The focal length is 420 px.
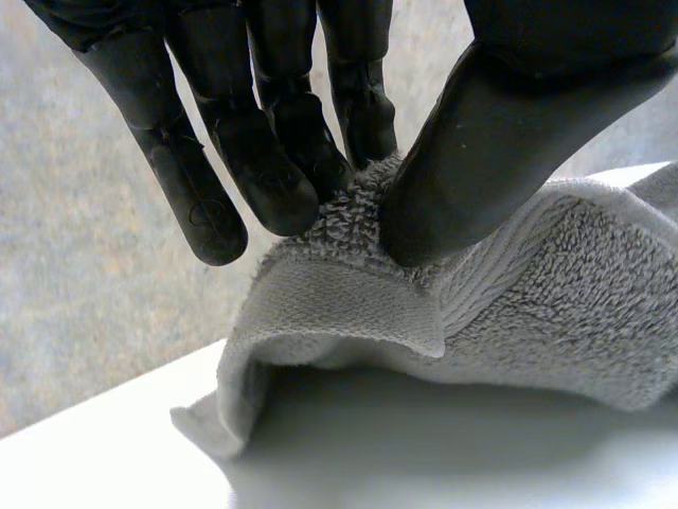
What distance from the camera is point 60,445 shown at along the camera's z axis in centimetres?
40.9

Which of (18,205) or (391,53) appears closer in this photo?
(18,205)

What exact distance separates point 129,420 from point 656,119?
4.158 feet

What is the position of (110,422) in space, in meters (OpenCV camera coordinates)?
(-0.238, 0.171, 0.428)

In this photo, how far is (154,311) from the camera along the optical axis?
1.782ft

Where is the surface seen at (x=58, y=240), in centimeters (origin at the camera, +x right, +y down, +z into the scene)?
(-33.6, -2.1, 49.3)

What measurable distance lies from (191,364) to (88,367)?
0.412 ft

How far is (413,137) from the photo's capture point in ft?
2.333

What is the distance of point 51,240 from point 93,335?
0.412 ft

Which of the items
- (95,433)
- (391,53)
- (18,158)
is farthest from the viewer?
(391,53)

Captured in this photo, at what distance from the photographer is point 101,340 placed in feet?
1.699

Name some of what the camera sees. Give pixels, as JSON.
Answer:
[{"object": "towel", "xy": [551, 308]}]

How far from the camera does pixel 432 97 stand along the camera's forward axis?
0.725 m

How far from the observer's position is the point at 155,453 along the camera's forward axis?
34.0 centimetres

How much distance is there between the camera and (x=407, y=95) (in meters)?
0.701

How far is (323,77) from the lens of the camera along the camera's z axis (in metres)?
0.634

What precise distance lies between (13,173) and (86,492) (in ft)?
1.196

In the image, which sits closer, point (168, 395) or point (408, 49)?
point (168, 395)
